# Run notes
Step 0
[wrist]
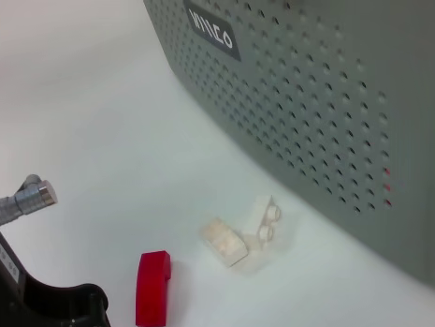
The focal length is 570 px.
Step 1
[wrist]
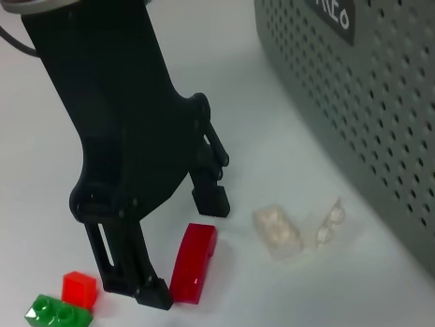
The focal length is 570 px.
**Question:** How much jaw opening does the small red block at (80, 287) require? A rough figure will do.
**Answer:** 2 cm.

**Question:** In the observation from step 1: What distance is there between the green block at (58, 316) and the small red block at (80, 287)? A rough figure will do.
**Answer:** 2 cm.

